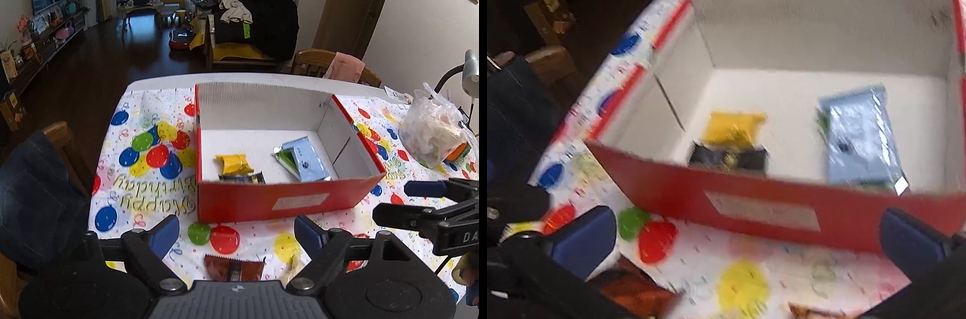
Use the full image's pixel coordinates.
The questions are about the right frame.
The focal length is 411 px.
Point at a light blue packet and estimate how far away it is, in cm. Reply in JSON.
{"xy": [860, 137], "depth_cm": 32.9}
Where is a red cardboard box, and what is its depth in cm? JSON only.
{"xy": [768, 202], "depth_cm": 26.5}
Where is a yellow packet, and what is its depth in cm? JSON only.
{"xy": [733, 126], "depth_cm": 39.6}
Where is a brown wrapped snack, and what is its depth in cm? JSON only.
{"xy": [635, 293], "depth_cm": 27.8}
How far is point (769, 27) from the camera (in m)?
0.425
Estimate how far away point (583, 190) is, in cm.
41.2
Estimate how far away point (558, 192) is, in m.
0.418
